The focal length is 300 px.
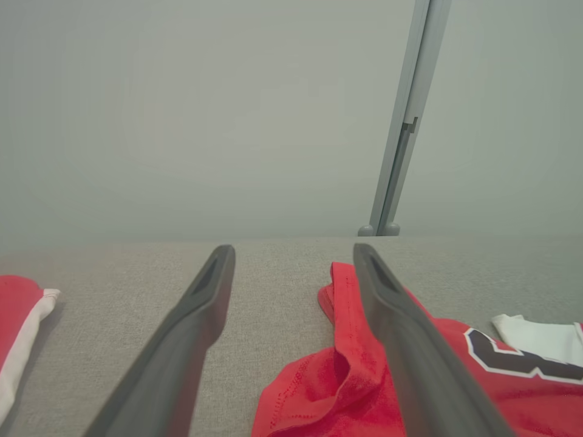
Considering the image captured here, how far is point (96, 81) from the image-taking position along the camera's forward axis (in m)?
0.521

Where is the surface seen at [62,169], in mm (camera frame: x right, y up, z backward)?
(-435, 94, -573)

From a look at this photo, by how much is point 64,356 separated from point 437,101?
738 mm

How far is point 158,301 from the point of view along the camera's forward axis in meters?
0.287

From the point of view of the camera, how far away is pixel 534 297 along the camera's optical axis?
31.7cm

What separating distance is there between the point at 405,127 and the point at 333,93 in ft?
0.625

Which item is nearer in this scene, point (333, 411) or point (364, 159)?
point (333, 411)

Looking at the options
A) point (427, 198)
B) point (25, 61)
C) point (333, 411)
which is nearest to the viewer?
point (333, 411)

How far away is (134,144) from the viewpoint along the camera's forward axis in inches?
22.74

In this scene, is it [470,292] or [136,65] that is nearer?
[470,292]

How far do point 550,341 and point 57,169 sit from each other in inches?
30.46

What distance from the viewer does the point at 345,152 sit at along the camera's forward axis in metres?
0.654

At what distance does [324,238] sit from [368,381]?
26.6cm

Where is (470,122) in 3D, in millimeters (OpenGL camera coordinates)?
(409, 218, -672)

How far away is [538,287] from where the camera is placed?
1.096ft

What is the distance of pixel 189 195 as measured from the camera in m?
0.641

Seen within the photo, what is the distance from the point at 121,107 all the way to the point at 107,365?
0.479 metres

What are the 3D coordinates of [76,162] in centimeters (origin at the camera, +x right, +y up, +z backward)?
(-40.8, 10.6, -57.3)

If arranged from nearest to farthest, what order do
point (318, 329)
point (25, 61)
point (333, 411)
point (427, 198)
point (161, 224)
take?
point (333, 411)
point (318, 329)
point (25, 61)
point (161, 224)
point (427, 198)

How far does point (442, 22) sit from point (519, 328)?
1.911 feet

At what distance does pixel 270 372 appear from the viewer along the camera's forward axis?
0.220 metres

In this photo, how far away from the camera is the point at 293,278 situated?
1.083 ft
